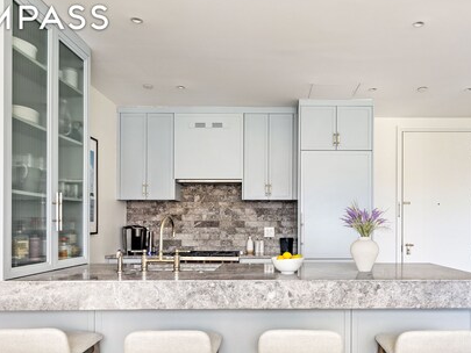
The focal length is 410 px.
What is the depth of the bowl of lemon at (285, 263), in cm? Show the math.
Endpoints: (272, 262), (302, 262)
Actual span ~ 18.1 cm
Apparent span = 302 - 272 = 30 px
Distance = focal length * actual span / apparent span = 410 * 18.1 / 30 = 247.4 cm
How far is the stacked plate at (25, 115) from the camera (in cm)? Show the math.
Endpoints: (12, 109), (39, 118)
Actual span ~ 16.7 cm
Apparent span = sqrt((39 - 12)**2 + (118 - 109)**2) = 28 px
Distance = focal length * actual span / apparent span = 410 * 16.7 / 28 = 244.5 cm
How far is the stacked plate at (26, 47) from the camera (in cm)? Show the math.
Endpoints: (12, 40), (36, 55)
Actual span ~ 16.9 cm
Apparent span = sqrt((36 - 12)**2 + (55 - 40)**2) = 28 px
Distance = focal length * actual span / apparent span = 410 * 16.9 / 28 = 247.5 cm
